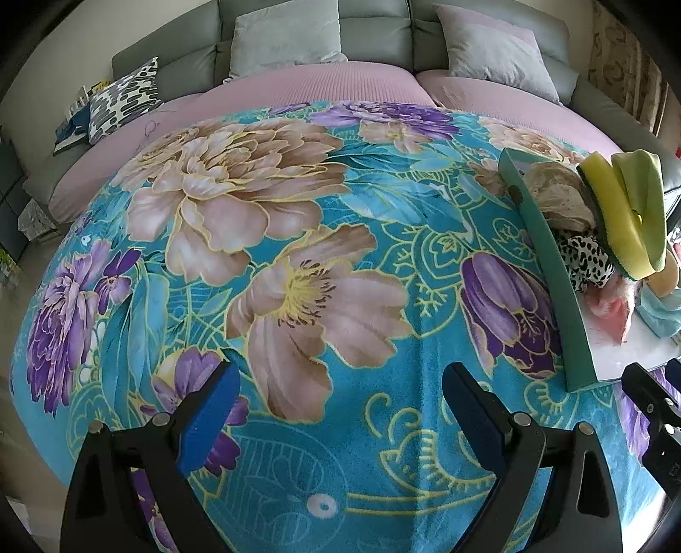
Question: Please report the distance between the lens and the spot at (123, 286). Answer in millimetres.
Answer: about 175 millimetres

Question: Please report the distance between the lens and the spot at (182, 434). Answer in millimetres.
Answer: about 61 millimetres

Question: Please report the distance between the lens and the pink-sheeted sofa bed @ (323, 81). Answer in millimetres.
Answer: about 433 millimetres

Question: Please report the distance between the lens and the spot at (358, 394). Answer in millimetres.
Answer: about 128 millimetres

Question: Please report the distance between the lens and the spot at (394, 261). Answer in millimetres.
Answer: about 170 millimetres

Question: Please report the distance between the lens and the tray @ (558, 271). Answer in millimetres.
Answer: about 133 millimetres

